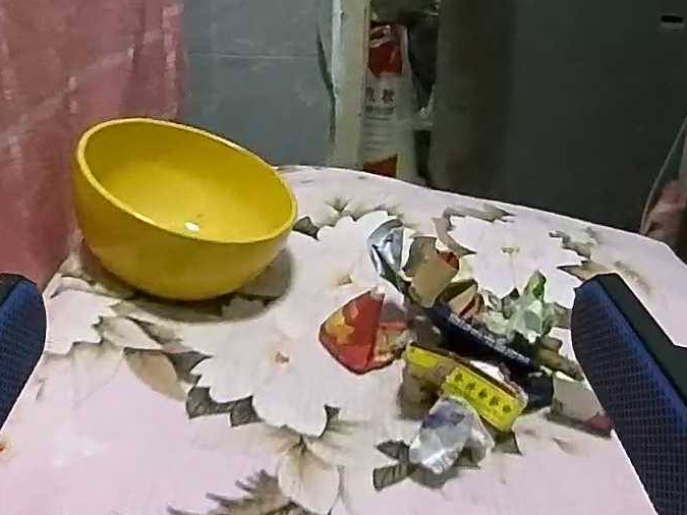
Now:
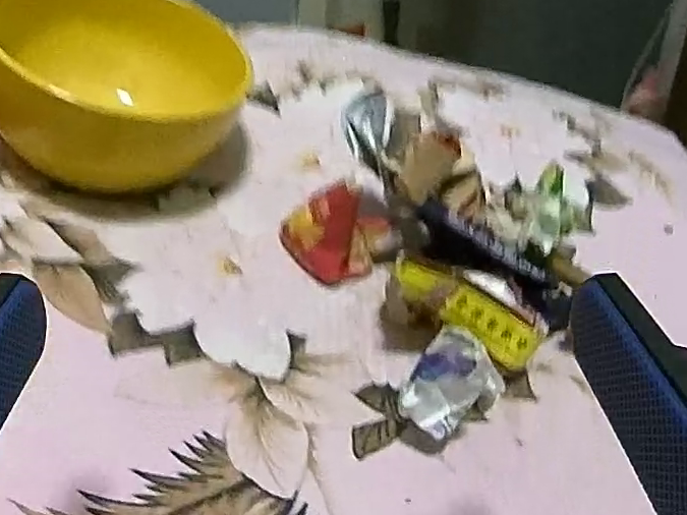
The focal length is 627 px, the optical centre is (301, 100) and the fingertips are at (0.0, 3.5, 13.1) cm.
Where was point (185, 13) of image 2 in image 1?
[240, 157]
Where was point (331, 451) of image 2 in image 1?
[356, 484]
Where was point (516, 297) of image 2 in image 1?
[505, 376]
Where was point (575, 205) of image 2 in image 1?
[557, 306]
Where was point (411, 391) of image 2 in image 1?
[417, 439]
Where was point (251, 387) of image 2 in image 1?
[297, 441]
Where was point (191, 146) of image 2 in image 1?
[247, 264]
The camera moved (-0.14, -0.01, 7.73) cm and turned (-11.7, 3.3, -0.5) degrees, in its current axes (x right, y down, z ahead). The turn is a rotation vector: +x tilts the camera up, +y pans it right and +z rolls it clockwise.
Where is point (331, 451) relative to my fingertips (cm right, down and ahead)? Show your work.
Same point in image 1: (356, 484)
Lens distortion: too large to triangulate
Depth by eye ≈ 17.4 cm
Right of the camera ≈ 0.9 cm
Down from the camera ≈ 11.0 cm
Offset = (right, down, depth) - fingertips = (0.9, 11.0, 17.4) - (0.0, 3.5, 13.1) = (0.9, 7.5, 4.3) cm
Would the fingertips close on that exact spot? no
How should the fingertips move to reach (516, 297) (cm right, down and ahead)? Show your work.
Same point in image 1: (505, 376)
Lens distortion: too large to triangulate
Depth by eye ≈ 23.4 cm
Right of the camera ≈ 8.7 cm
Down from the camera ≈ 8.0 cm
Offset = (right, down, depth) - fingertips = (8.7, 8.0, 23.4) - (0.0, 3.5, 13.1) = (8.7, 4.5, 10.3) cm
Would the fingertips close on that exact spot? no
